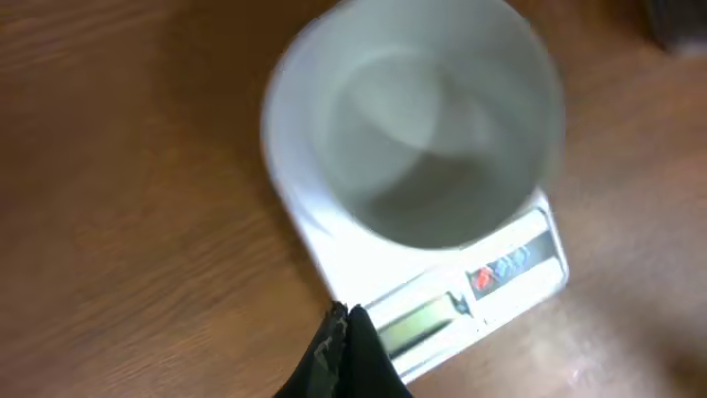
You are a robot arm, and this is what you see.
> From this vantage point, how far off is the scale seen at (503,275)?
A) 585 mm
B) 151 mm
C) 373 mm
D) 237 mm
D) 237 mm
> depth from camera for the bowl seen at (409,111)
A) 523 mm
B) 322 mm
C) 198 mm
D) 122 mm
C) 198 mm
> From the camera, how far is the spot at pixel (151,116)?
A) 212 mm
B) 426 mm
A) 212 mm
